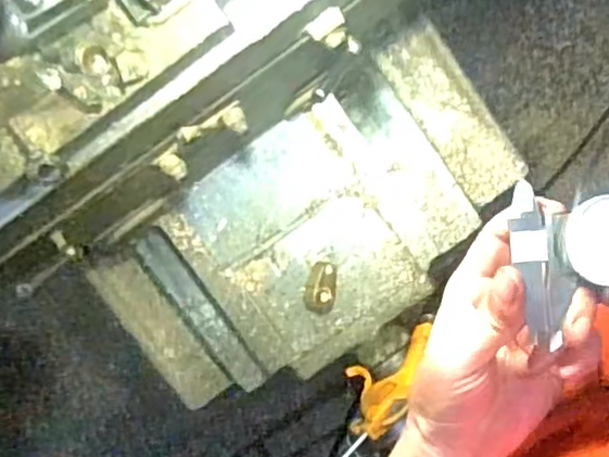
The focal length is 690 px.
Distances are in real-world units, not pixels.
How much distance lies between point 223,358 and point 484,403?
0.41 m

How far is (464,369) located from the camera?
0.976ft

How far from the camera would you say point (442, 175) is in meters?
0.65

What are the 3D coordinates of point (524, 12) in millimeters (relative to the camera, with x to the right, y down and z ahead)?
(401, -389, 1277)

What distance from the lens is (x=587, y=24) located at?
1257 millimetres

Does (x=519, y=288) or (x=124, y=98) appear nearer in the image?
(x=519, y=288)

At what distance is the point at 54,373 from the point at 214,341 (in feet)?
2.92

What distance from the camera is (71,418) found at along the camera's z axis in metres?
1.47

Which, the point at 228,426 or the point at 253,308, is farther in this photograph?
the point at 228,426

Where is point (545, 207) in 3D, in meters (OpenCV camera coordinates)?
(0.104, -0.010, 0.293)

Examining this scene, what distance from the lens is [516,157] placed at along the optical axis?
2.174ft

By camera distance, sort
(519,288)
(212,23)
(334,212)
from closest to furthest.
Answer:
(519,288) → (212,23) → (334,212)

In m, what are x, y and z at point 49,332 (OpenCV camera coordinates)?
(-0.483, 0.214, 1.490)

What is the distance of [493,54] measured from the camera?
1.29 m

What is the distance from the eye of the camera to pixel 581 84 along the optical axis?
124.9cm

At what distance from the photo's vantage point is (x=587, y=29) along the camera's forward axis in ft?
4.12

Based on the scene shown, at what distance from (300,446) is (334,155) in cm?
86.1

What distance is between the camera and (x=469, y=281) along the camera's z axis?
1.078 ft

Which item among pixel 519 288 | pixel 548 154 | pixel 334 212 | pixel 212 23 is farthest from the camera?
pixel 548 154

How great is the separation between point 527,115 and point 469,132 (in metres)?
0.66

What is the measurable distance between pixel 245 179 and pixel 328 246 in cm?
9.1

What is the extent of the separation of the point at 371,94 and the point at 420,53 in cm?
6.4
